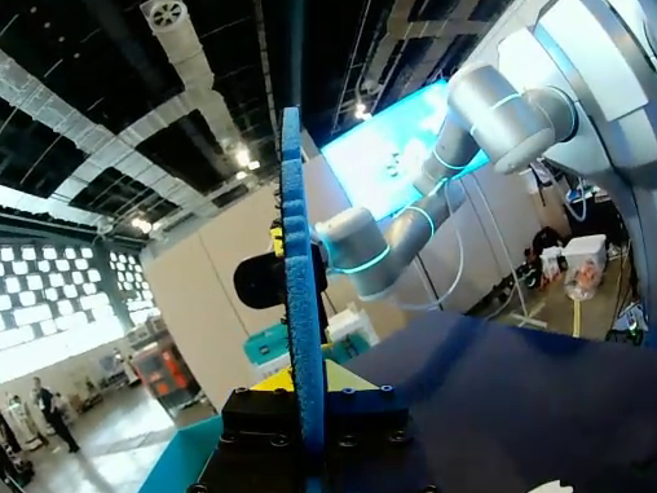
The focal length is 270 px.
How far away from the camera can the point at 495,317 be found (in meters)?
1.950

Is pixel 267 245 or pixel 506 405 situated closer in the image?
pixel 506 405

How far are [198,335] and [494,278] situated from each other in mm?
2872

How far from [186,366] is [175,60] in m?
4.714

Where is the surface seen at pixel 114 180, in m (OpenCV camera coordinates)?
(-4.795, -1.548, 4.649)

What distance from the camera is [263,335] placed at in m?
1.682

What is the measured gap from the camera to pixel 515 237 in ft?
7.616

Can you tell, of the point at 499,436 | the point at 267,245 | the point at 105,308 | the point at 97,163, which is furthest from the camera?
the point at 105,308

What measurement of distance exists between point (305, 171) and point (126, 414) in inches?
238.52

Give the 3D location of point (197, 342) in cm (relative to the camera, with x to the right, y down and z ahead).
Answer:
(-123.6, 89.8, 225.8)

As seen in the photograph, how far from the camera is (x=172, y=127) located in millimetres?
4484

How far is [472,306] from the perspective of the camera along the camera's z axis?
2260 mm

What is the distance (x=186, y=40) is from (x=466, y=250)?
4.533 meters

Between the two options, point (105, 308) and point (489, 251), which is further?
point (105, 308)

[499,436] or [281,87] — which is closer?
[499,436]

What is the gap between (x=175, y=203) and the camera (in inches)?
262.22

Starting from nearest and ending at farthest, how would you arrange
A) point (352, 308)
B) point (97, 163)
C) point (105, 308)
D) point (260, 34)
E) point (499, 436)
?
point (499, 436) < point (352, 308) < point (260, 34) < point (97, 163) < point (105, 308)

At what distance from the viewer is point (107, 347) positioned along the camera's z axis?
5130 mm

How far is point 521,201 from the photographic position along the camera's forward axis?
234.9 centimetres

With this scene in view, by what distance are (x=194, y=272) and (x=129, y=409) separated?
4.991 metres

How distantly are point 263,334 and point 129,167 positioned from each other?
5122 millimetres

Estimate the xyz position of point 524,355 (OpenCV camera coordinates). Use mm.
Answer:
(428, 229, 447)

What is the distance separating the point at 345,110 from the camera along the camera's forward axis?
6.359 m
